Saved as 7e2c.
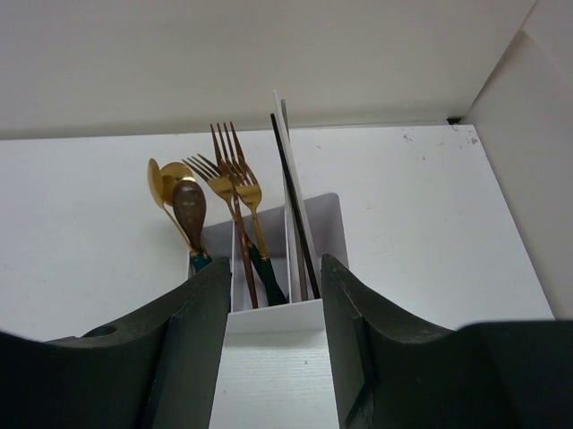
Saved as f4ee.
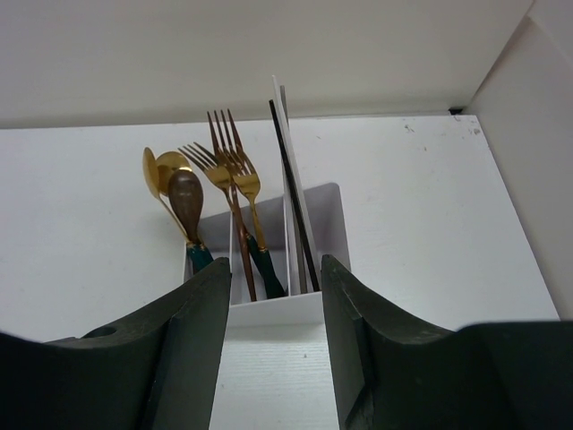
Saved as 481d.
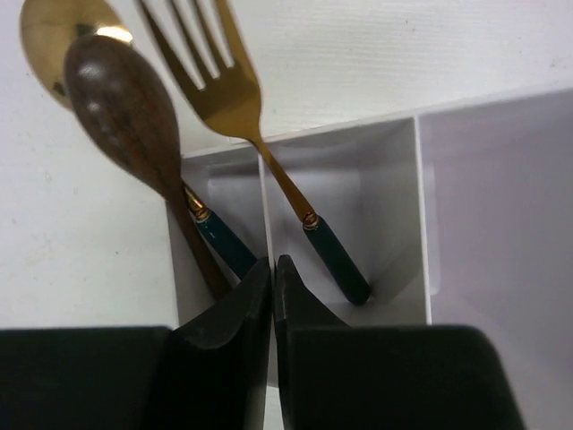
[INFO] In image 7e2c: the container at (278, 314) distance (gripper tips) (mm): 172
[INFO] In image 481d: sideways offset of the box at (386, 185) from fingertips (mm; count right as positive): 56
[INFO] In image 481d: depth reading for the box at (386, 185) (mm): 181
